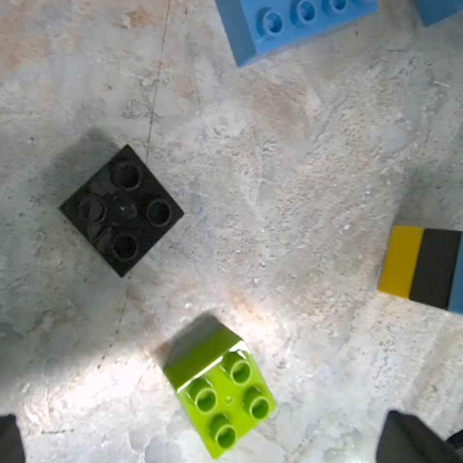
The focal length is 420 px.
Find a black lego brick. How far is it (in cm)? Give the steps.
Position in the image: (121, 208)
Opposite edges: (92, 176), (154, 244)
Apparent size = √((154 - 92)² + (244 - 176)²) = 92 px
Actual size ≈ 3.1 cm
Depth = focal length × actual size / apparent size = 420 × 3.1 / 92 = 14.2 cm
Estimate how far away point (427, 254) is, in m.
0.185
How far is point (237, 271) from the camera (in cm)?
18.0
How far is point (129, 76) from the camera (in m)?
0.165
